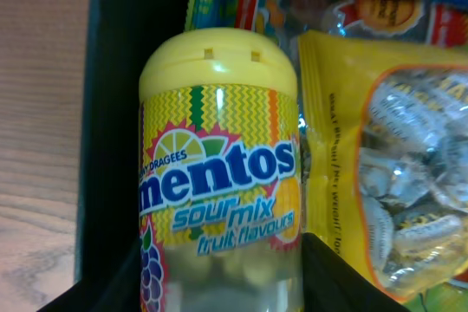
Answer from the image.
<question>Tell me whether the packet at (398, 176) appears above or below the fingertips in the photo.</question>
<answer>Above</answer>
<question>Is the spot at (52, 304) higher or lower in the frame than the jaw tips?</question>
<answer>Lower</answer>
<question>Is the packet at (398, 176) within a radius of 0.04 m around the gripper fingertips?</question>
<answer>No</answer>
